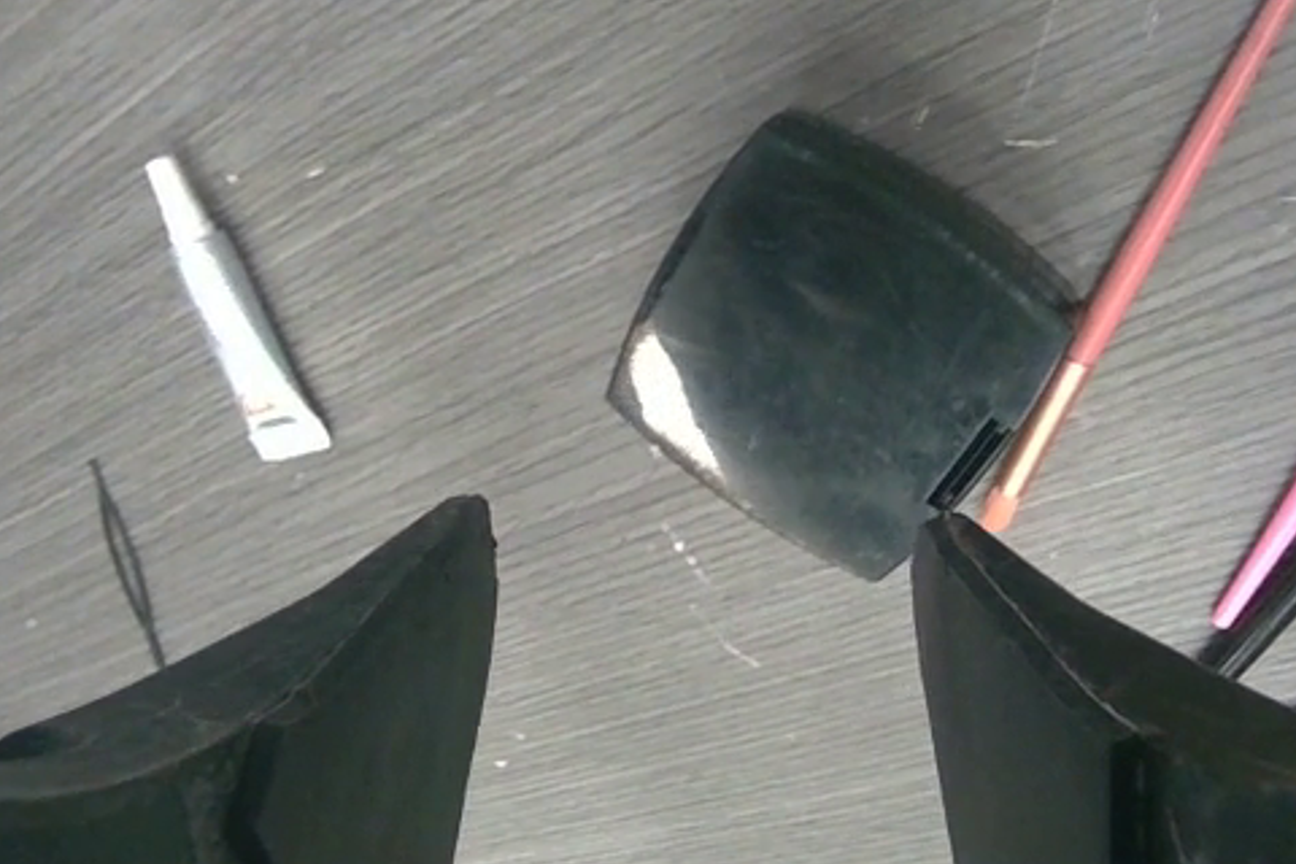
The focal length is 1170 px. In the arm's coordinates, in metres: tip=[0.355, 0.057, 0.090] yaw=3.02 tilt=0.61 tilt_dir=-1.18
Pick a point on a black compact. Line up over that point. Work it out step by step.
Black compact: pixel (851, 325)
Spot straight below the gripper: (816, 386)
Gap right in the image ≈ 0.006 m
Gap up in the image ≈ 0.012 m
Image right, in the arm's axes = (cos(yaw), sin(yaw)) = (cos(3.02), sin(3.02)) = (-0.993, 0.121)
Image up, in the arm's axes = (-sin(yaw), cos(yaw)) = (-0.121, -0.993)
Move = gap right · image right + gap up · image up = 0.006 · (-0.993, 0.121) + 0.012 · (-0.121, -0.993) = (-0.007, -0.011) m
Target = tip + move = (0.355, 0.057) + (-0.007, -0.011) = (0.348, 0.046) m
Distance to move = √((-0.007)² + (-0.011)²) = 0.013 m
Lined up before the move (within 0.02 m)? 0.013 < 0.02, so yes
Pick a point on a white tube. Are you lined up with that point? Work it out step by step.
White tube: pixel (287, 433)
Spot straight below the gripper: (816, 386)
Gap right in the image ≈ -0.127 m
Gap up in the image ≈ -0.031 m
Image right, in the arm's axes = (cos(yaw), sin(yaw)) = (cos(3.02), sin(3.02)) = (-0.993, 0.121)
Image up, in the arm's axes = (-sin(yaw), cos(yaw)) = (-0.121, -0.993)
Move = gap right · image right + gap up · image up = -0.127 · (-0.993, 0.121) + (-0.031) · (-0.121, -0.993) = (0.130, 0.015) m
Target = tip + move = (0.355, 0.057) + (0.130, 0.015) = (0.485, 0.072) m
Distance to move = √(0.130² + 0.015²) = 0.131 m
Lined up (within 0.02 m)? 0.131 ≥ 0.02, so no
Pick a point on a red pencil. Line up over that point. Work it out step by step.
Red pencil: pixel (1146, 238)
Spot straight below the gripper: (816, 386)
Gap right in the image ≈ 0.051 m
Gap up in the image ≈ 0.026 m
Image right, in the arm's axes = (cos(yaw), sin(yaw)) = (cos(3.02), sin(3.02)) = (-0.993, 0.121)
Image up, in the arm's axes = (-sin(yaw), cos(yaw)) = (-0.121, -0.993)
Move = gap right · image right + gap up · image up = 0.051 · (-0.993, 0.121) + 0.026 · (-0.121, -0.993) = (-0.054, -0.020) m
Target = tip + move = (0.355, 0.057) + (-0.054, -0.020) = (0.301, 0.037) m
Distance to move = √((-0.054)² + (-0.020)²) = 0.058 m
Lined up before the move (within 0.02 m)? 0.058 ≥ 0.02, so no
